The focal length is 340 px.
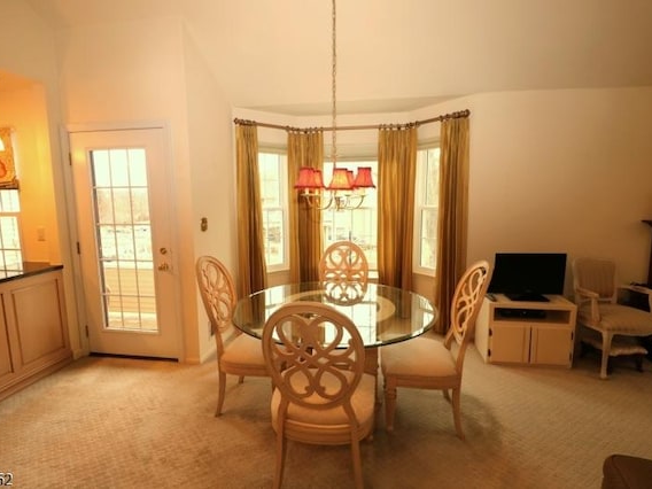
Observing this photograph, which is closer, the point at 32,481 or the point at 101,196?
the point at 32,481

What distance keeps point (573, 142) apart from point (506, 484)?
3.07 m

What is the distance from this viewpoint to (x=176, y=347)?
3.06 metres

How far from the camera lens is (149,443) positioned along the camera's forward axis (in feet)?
6.77

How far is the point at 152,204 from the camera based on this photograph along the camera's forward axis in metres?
2.90

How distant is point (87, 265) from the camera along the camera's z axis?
3.09 m

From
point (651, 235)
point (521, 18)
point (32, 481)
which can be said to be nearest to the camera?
point (32, 481)

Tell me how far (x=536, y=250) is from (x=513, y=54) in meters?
1.86

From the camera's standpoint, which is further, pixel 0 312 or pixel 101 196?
pixel 101 196

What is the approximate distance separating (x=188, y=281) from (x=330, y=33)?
2.51 m

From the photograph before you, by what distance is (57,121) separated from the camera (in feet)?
9.48

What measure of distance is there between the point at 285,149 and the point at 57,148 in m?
2.21

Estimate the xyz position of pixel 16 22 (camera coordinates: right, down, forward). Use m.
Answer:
(-2.40, -1.72, 2.57)

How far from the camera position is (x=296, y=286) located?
2934 mm

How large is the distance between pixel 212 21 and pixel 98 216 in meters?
1.97

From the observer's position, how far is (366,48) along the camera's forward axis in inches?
121

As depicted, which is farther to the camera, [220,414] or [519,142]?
[519,142]

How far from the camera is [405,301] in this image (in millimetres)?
2535

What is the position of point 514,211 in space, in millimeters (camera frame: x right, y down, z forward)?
(1900, -330, 3468)

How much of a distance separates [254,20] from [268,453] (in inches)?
129

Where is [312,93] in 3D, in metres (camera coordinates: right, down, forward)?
(-0.14, -1.55, 3.48)

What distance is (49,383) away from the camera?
2.72 m

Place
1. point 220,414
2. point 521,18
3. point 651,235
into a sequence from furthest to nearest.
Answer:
point 651,235 → point 521,18 → point 220,414
